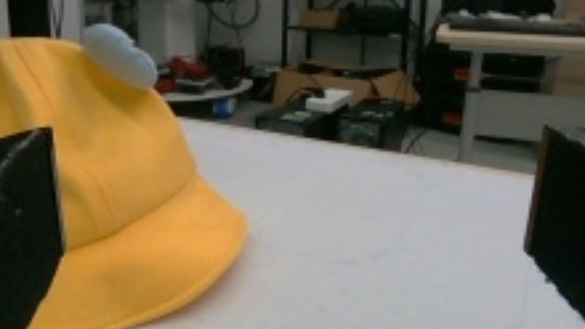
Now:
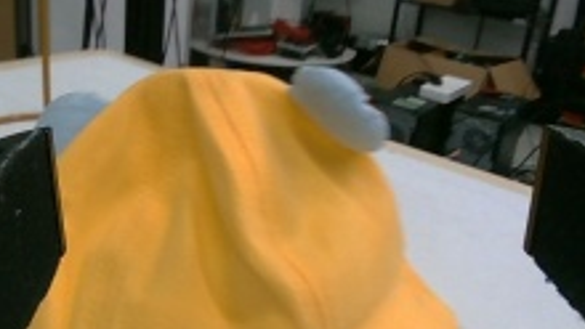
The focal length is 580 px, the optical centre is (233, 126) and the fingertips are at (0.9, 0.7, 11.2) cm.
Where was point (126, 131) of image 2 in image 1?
out of view
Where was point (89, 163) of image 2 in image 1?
out of view
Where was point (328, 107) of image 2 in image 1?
[104, 52]
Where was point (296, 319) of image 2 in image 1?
[84, 203]
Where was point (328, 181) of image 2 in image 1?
[120, 115]
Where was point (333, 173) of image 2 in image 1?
[125, 109]
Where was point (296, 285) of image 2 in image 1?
[82, 178]
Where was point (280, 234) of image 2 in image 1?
[72, 147]
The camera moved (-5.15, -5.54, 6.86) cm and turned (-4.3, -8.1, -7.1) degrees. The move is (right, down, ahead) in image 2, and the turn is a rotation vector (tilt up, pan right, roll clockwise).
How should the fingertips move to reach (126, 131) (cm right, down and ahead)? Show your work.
Match in image 1: out of view, so can't triangulate
Depth by eye ≈ 23.6 cm
Right of the camera = (x - centre x) · depth / focal length = (126 - 233) · 23.6 / 580 = -4.4 cm
Down from the camera = (y - centre y) · depth / focal length = (131 - 126) · 23.6 / 580 = 0.2 cm
From the fingertips = (right, down, depth) - fingertips = (-4.4, 0.2, 23.6) - (0.9, 0.7, 11.2) = (-5.3, -0.5, 12.4) cm
Between the fingers? no
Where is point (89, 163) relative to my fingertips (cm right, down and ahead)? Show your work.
Match in image 1: out of view, so can't triangulate
Depth by eye ≈ 22.9 cm
Right of the camera = (x - centre x) · depth / focal length = (89 - 233) · 22.9 / 580 = -5.7 cm
Down from the camera = (y - centre y) · depth / focal length = (163 - 126) · 22.9 / 580 = 1.5 cm
From the fingertips = (right, down, depth) - fingertips = (-5.7, 1.5, 22.9) - (0.9, 0.7, 11.2) = (-6.6, 0.8, 11.7) cm
Between the fingers? no
